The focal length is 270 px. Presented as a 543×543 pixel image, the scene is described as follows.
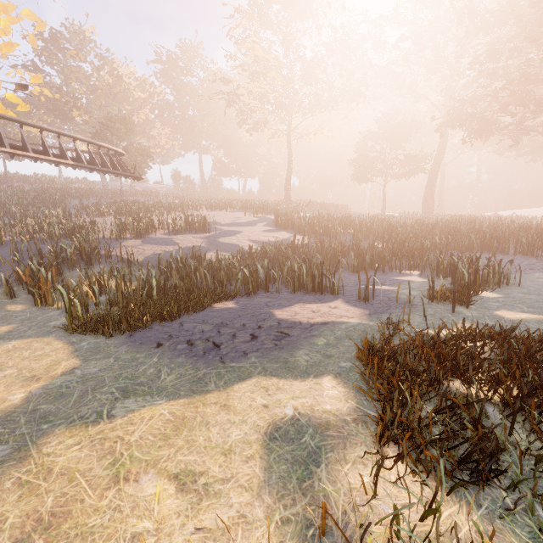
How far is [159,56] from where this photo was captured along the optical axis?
205ft

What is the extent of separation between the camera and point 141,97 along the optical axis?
53656 millimetres

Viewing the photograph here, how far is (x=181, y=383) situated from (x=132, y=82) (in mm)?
63472

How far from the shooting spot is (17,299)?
9781mm

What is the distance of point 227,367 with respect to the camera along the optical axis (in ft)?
15.5

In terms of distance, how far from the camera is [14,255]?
12.5 m

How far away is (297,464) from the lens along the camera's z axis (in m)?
2.81

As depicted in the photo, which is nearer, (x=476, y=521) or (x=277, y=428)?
(x=476, y=521)

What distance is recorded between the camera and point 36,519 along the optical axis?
2312mm

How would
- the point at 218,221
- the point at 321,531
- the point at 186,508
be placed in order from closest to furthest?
the point at 321,531
the point at 186,508
the point at 218,221

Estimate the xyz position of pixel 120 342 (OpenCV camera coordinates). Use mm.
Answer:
(-3332, 1568, 6008)

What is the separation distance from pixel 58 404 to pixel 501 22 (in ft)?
110

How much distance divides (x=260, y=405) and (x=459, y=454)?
231cm

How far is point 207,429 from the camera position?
10.8 feet

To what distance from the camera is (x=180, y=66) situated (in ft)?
183

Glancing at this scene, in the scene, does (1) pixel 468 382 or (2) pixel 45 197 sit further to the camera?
(2) pixel 45 197

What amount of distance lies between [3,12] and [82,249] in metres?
10.2

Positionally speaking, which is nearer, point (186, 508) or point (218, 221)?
point (186, 508)

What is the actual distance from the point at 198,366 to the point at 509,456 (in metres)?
4.29

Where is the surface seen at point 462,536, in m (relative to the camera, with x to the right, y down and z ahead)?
(1.52, 2.10, 2.15)

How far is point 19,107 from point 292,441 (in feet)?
65.6

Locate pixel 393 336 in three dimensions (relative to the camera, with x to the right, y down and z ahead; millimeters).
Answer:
(2367, 1262, 5277)

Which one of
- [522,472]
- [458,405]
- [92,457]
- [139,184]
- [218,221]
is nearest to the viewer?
[522,472]
